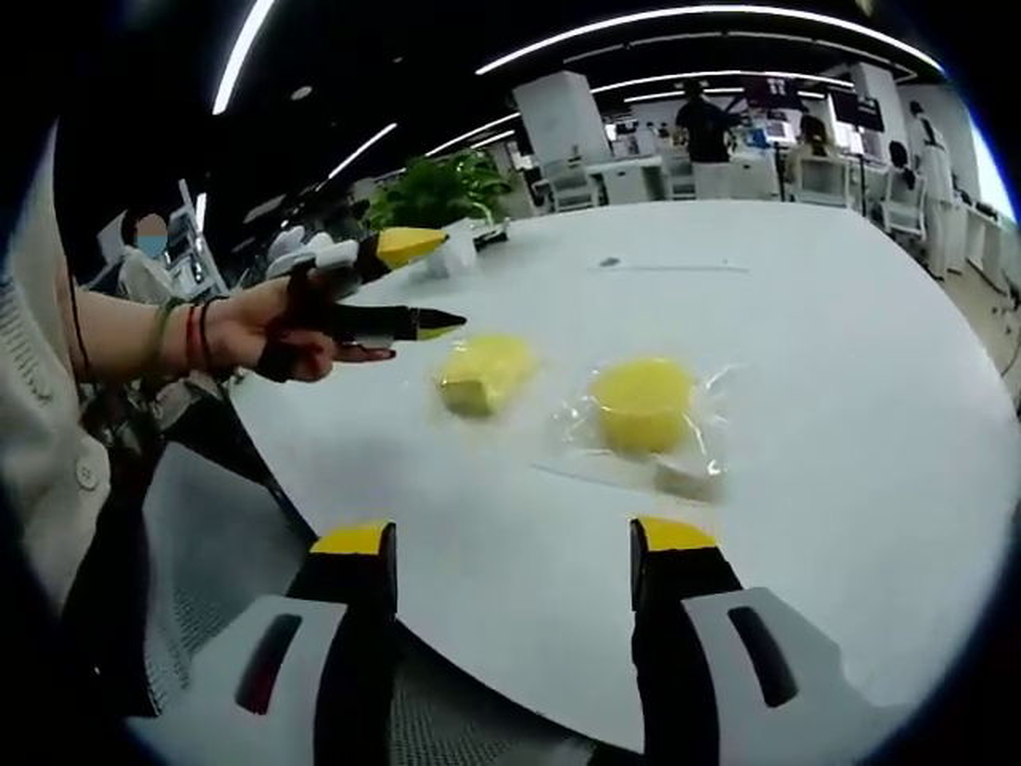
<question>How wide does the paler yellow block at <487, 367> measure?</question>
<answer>10.5 centimeters.</answer>
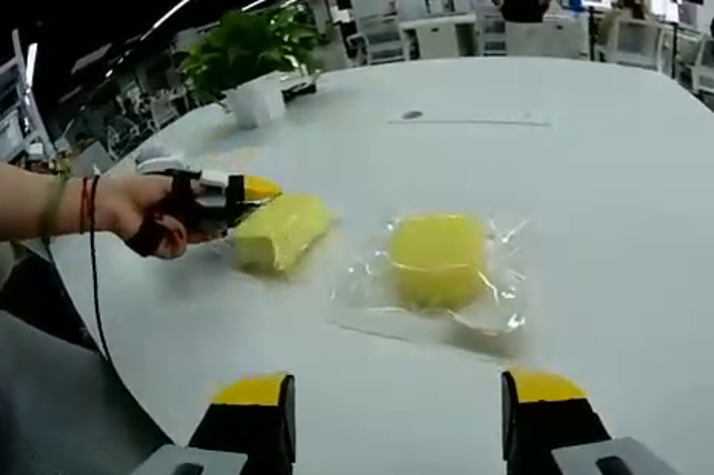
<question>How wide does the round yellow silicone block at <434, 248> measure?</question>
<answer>7.0 centimeters.</answer>
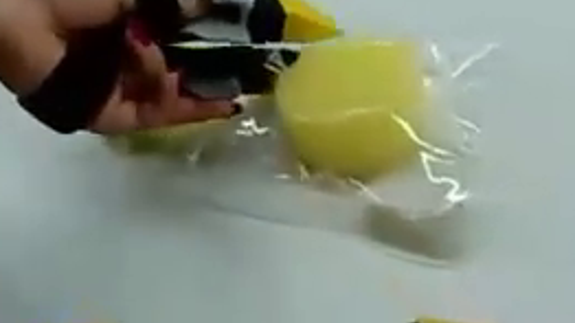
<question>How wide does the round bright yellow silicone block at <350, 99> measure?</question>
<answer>7.3 centimeters.</answer>
